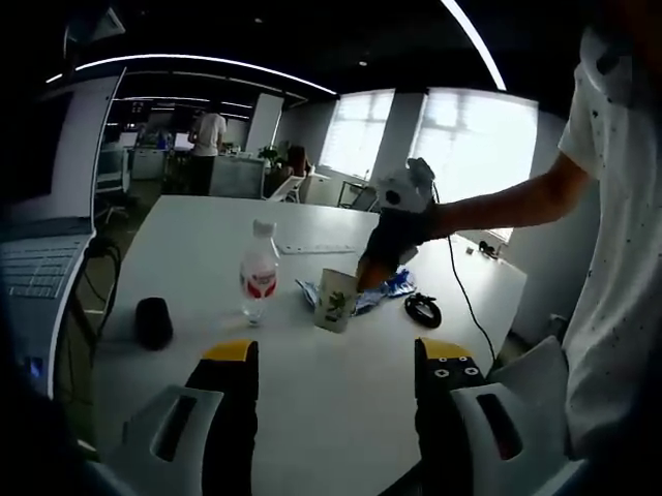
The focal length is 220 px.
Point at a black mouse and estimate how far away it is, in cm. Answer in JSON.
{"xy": [157, 315], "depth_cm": 23.2}
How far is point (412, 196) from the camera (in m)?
0.275
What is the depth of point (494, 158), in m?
1.930
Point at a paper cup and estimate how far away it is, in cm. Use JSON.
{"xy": [336, 302], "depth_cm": 29.6}
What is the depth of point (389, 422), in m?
0.218
